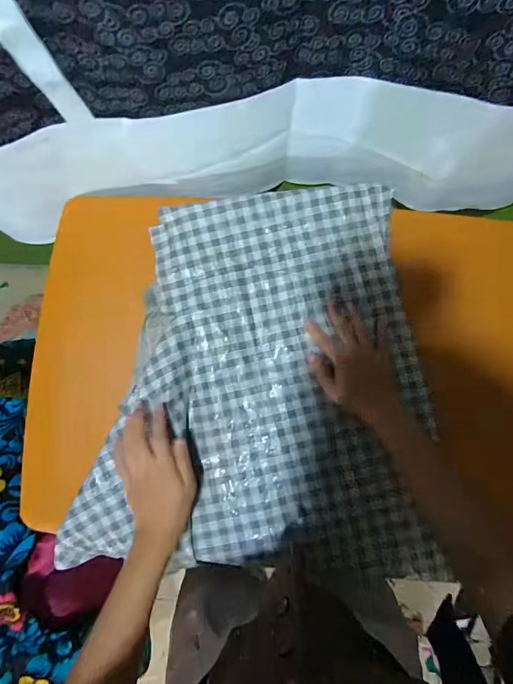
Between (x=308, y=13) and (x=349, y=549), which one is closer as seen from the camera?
(x=308, y=13)

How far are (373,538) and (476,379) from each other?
0.916 ft

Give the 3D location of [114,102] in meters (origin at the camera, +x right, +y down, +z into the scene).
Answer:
(-0.141, -0.236, 0.370)

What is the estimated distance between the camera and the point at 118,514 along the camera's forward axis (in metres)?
0.485

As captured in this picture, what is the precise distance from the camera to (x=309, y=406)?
1.664ft

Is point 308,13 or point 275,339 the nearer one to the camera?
point 308,13

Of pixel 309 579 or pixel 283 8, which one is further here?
pixel 309 579

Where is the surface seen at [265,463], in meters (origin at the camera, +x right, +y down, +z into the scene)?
(0.012, 0.160, 0.493)

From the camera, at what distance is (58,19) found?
278mm

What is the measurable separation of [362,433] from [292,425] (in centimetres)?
9.0

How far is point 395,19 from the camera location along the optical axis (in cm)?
32.7

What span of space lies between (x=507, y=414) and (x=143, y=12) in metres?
0.633

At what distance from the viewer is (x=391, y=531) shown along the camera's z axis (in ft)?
1.576

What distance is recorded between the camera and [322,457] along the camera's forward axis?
19.61 inches

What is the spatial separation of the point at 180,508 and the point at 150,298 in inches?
10.84

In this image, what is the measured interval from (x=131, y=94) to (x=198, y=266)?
0.208m

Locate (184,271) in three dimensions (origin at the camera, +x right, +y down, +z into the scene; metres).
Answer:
(-0.099, -0.094, 0.510)

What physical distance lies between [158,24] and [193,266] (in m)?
0.263

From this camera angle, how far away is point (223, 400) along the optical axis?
0.502 meters

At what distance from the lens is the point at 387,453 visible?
1.595 ft

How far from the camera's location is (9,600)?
517 millimetres
